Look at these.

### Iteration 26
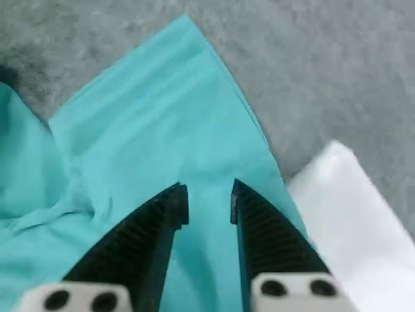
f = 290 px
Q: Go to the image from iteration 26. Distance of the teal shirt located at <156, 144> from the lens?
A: 8.0 inches.
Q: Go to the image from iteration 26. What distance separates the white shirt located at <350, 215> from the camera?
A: 8.9 inches.

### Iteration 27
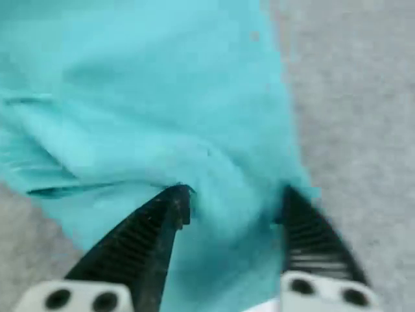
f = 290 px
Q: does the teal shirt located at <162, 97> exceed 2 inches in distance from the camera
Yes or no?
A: Yes.
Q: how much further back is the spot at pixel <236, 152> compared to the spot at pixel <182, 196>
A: 0.9 inches.
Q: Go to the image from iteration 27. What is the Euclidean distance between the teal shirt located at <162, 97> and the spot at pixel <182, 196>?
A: 1.8 inches.
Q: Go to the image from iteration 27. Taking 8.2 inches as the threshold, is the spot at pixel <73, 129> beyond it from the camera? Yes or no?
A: No.
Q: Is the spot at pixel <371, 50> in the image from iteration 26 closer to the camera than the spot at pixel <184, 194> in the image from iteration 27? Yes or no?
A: No.
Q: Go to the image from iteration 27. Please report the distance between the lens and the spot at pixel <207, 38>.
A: 5.3 inches.
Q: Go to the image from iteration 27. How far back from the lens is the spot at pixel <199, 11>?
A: 5.1 inches.
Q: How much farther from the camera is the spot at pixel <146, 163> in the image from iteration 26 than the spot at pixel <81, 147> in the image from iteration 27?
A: 3.0 inches.
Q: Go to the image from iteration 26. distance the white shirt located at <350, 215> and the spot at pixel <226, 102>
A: 5.1 inches.
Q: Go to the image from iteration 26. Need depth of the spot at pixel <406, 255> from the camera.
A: 9.2 inches.
